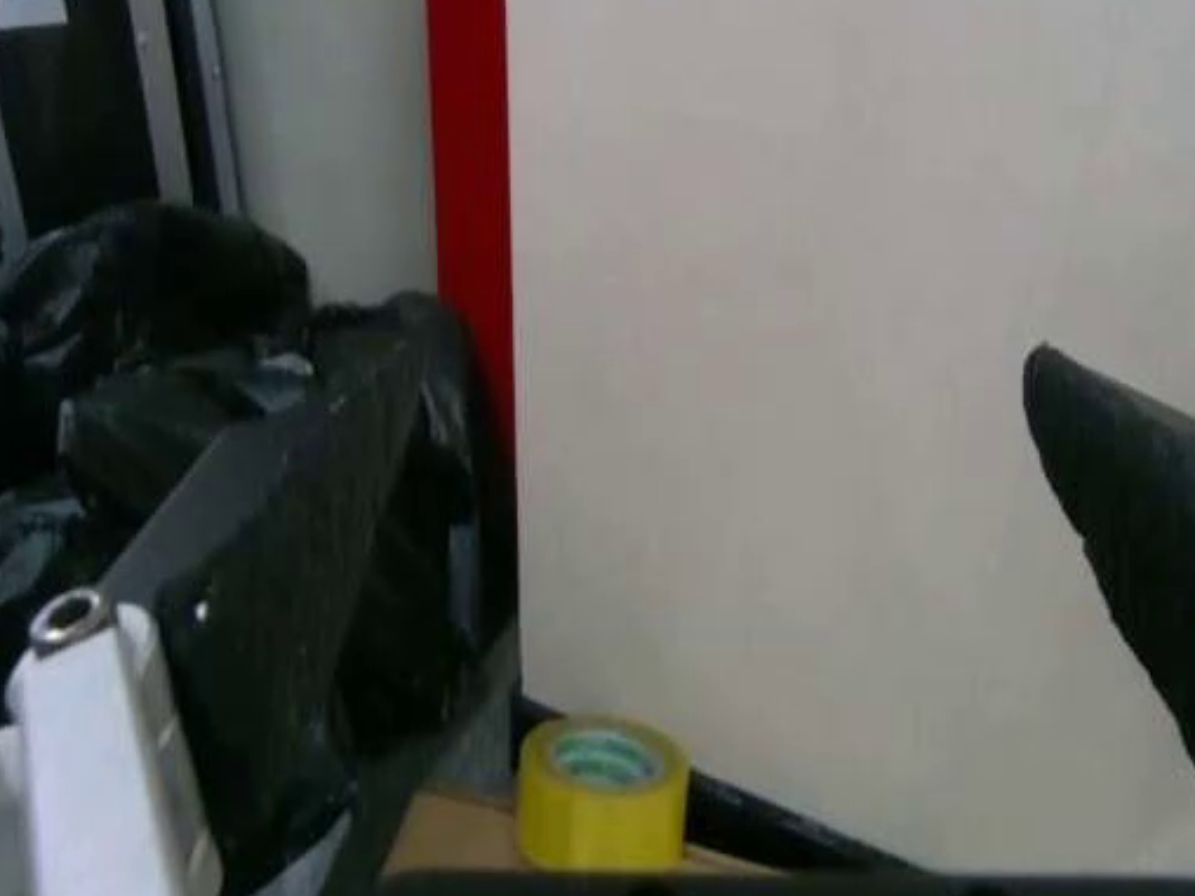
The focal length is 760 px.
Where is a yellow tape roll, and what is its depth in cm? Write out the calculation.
Location: (603, 781)
Edges: (518, 794), (685, 794)
Span in the image = 685 - 518 = 167 px
True span ≈ 11.3 cm
Depth = focal length × true span / span in the image = 760 × 11.3 / 167 = 51.4 cm
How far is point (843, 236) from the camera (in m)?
0.43
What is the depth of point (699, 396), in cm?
49.5
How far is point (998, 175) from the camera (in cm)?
39.6
